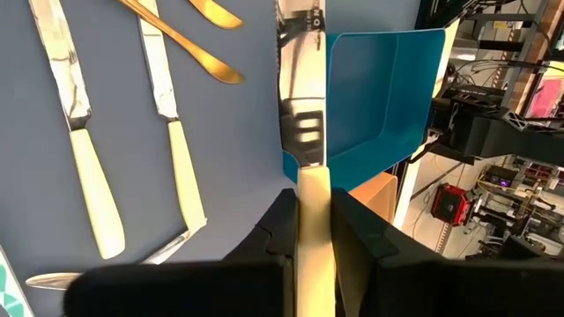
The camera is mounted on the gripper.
> i need the depth for the yellow-handled knife at 304,142
[inches]
3.8
> depth from camera for the spot at pixel 441,115
[inches]
18.8
> How much extra distance from the camera does the spot at pixel 446,225 have compared with the spot at pixel 57,46 in inches?
184.3
> What's the camera depth reading for the spot at pixel 43,274 in inches?
8.5
> Please report the distance between the lens and the spot at pixel 33,111. [inches]
7.1
